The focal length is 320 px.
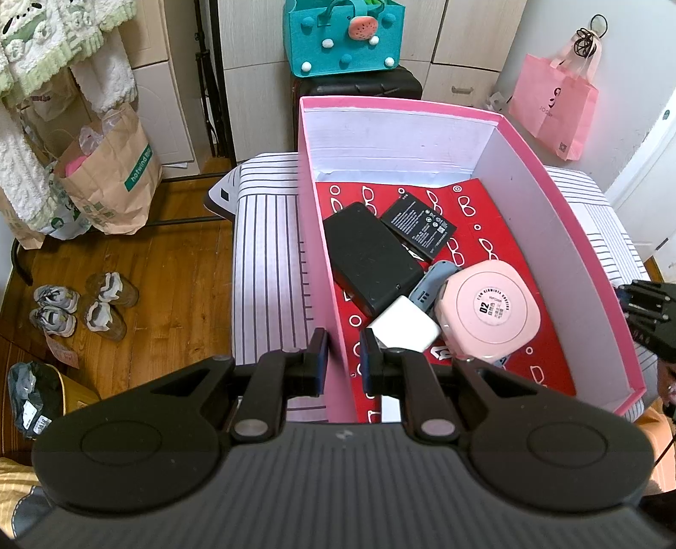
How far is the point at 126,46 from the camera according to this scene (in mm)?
635

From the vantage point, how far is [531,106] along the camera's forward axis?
81.9 centimetres

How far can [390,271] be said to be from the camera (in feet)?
0.844

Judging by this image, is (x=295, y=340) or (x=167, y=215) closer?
(x=295, y=340)

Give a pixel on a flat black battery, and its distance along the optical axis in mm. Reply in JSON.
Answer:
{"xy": [419, 224], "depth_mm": 295}

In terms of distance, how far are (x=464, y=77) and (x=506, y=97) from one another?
194 millimetres

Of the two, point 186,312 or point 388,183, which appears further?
point 186,312

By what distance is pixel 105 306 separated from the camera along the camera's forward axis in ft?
2.767

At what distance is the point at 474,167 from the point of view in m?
0.329

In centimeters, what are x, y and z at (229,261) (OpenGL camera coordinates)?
(-36.7, 4.1, -104.0)

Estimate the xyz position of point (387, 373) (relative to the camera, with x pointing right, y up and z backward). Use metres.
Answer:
(0.015, -0.031, -0.095)

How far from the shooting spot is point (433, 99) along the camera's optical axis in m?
1.070

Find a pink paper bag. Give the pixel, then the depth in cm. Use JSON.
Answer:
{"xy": [556, 105], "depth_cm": 72.2}

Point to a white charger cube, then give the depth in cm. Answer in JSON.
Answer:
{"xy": [402, 331], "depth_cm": 22.7}

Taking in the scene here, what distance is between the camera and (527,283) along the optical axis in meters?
0.261

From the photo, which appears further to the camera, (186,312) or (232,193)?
(186,312)

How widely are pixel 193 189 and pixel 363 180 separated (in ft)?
3.602

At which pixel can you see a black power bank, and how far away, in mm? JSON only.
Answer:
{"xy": [368, 258], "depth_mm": 260}

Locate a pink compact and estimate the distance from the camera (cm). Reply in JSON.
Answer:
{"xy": [492, 310], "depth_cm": 21.1}

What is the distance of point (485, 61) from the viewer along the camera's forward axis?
3.027ft

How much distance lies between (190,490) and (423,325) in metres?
0.207

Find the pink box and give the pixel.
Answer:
(321,237)

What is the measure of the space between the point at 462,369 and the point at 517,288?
0.556ft
